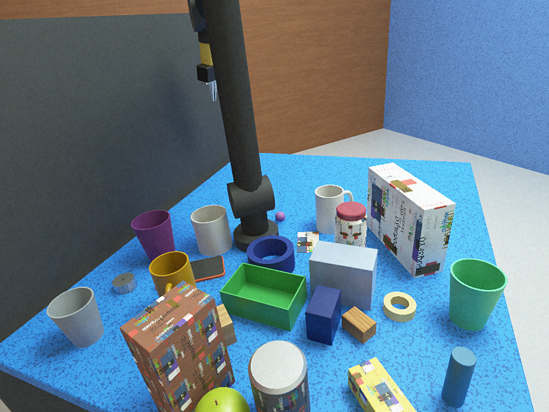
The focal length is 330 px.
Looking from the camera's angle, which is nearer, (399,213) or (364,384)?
(364,384)

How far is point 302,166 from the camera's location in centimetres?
123.6

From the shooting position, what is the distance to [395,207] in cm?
68.8

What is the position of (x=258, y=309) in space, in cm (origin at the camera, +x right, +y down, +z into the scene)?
(-2.8, 18.5, 59.3)

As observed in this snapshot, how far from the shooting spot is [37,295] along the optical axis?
717 millimetres

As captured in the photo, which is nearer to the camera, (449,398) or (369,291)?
(449,398)

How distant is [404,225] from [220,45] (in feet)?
1.622

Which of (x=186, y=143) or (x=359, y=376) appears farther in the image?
(x=186, y=143)

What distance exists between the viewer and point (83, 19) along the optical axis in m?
0.749

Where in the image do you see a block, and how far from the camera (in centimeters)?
(359, 324), 54.7 centimeters

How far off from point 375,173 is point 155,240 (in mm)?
521

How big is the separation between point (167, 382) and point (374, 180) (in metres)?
0.577

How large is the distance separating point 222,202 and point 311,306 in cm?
57.9

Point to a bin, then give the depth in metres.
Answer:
(266, 291), 0.674 metres

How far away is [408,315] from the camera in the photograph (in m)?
0.572

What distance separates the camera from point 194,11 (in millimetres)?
833

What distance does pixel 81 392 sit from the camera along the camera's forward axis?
1.719 feet

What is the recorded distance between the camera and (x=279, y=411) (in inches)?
15.68

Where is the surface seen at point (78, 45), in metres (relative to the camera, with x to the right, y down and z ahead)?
(-0.441, -0.360, 0.745)

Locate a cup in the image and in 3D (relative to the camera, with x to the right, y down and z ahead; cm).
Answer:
(472,300), at (30.6, 14.7, 51.3)
